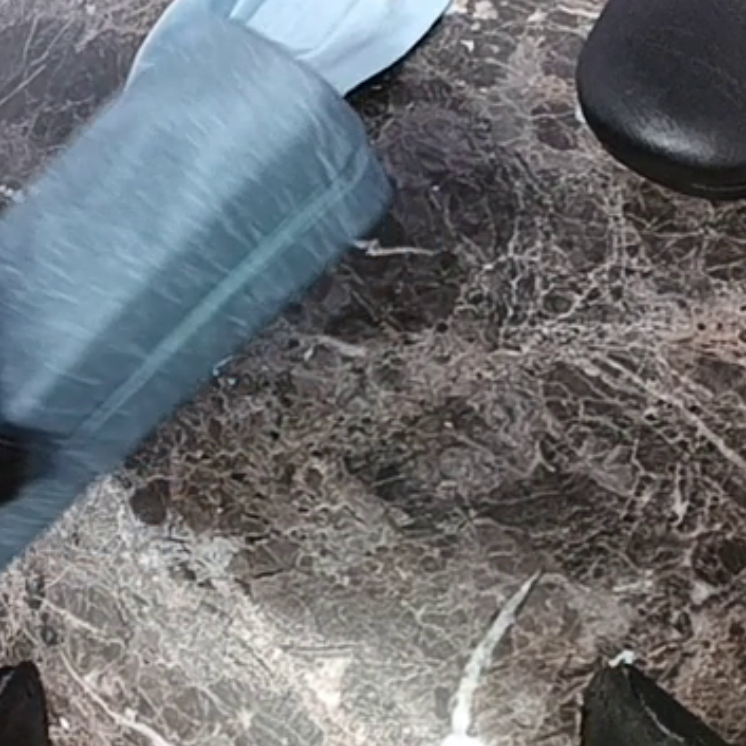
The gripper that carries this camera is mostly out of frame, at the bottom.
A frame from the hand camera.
Horizontally, the pale blue cleaning cloth located at column 220, row 184 is offset from the gripper to the left.
The fingertips would draw even with the pale blue cleaning cloth located at column 220, row 184 after a forward move of 3 inches.
